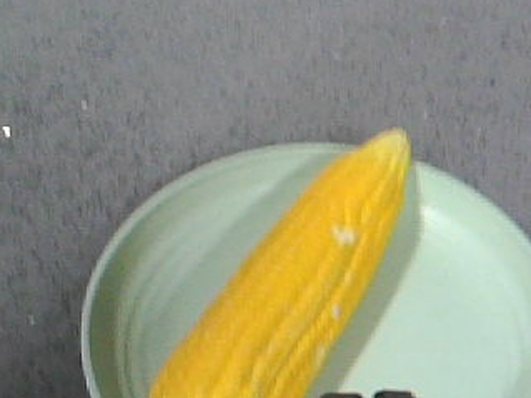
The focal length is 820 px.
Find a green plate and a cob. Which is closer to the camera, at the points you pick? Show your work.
Green plate: at (488, 307), depth ≈ 36.6 cm
Cob: at (285, 303), depth ≈ 30.9 cm
Comparison: 30.9 < 36.6
Answer: cob
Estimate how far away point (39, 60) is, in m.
0.45
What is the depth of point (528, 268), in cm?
36.6
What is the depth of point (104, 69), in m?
0.45
